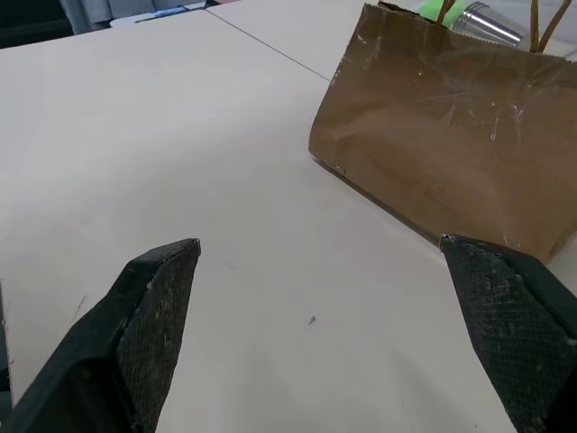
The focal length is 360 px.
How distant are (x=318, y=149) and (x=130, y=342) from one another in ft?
0.898

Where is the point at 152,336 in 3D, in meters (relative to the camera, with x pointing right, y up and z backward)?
(-0.026, -0.024, -0.070)

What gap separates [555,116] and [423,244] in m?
0.114

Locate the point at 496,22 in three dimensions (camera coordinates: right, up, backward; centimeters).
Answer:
(29.3, 26.9, -48.2)

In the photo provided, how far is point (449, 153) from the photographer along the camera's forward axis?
245mm

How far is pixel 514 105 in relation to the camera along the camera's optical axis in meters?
0.222

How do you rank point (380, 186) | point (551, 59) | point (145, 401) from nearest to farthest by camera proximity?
1. point (145, 401)
2. point (551, 59)
3. point (380, 186)

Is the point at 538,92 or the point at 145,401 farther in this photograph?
the point at 538,92

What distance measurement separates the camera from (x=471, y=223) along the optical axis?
23.7 centimetres

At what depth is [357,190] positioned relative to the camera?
12.10 inches

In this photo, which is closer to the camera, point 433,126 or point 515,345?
point 515,345

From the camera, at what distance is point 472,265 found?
0.086 m

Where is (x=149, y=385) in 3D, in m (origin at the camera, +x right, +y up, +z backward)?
(-0.026, -0.033, -0.068)

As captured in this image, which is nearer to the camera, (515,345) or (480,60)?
(515,345)

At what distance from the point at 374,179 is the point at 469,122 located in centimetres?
7.9

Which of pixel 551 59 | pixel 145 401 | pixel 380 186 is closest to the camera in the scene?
pixel 145 401

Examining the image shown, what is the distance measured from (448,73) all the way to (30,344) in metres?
0.325

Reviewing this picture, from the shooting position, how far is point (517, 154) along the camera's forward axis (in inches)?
8.72

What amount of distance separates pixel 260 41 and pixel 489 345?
53.9 centimetres

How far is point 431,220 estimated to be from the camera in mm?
257

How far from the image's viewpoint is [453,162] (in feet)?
0.799

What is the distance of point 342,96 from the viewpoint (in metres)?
0.290

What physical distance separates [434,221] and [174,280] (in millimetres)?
219
